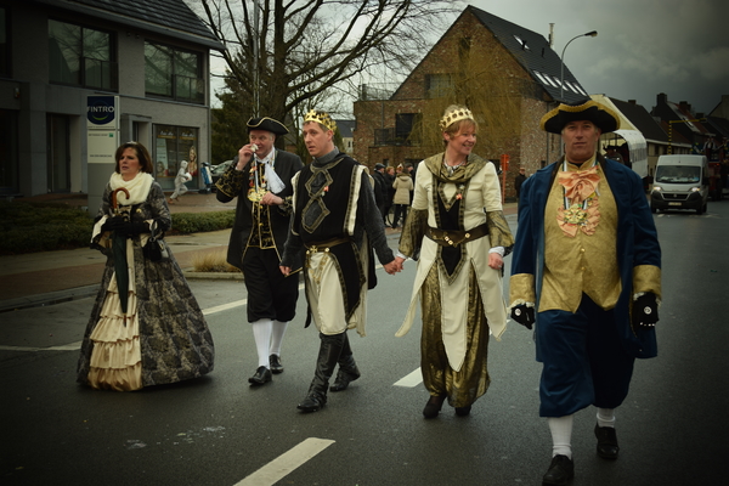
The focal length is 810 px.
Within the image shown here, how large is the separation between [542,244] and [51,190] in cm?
2675

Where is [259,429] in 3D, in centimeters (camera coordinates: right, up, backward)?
(-63, -112, -488)

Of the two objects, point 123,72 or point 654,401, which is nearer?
point 654,401

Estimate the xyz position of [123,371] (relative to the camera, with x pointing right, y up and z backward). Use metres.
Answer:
(-1.72, -0.91, -5.80)

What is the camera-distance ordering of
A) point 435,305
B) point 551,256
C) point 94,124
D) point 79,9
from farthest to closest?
point 79,9, point 94,124, point 435,305, point 551,256

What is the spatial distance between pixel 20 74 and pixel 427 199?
80.4ft

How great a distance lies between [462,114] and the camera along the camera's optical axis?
16.5 feet

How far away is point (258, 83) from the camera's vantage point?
24.4 metres

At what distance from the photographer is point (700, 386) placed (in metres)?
6.02

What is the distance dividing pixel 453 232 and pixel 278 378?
203 centimetres

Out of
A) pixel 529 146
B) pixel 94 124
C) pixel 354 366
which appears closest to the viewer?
pixel 354 366

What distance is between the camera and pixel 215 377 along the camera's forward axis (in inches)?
246

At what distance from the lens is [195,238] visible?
18.3 meters

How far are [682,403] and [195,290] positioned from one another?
7.13 m

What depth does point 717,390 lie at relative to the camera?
19.4ft

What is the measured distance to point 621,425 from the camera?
5.03 metres

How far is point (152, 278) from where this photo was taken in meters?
6.03

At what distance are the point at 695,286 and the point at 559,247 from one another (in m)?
8.56

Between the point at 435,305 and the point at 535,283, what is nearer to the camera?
the point at 535,283

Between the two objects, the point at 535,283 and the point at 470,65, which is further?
the point at 470,65

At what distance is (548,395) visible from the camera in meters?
4.00

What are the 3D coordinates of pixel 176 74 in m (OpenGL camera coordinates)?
(-7.80, 6.99, -33.78)

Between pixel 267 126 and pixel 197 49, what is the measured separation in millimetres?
29952
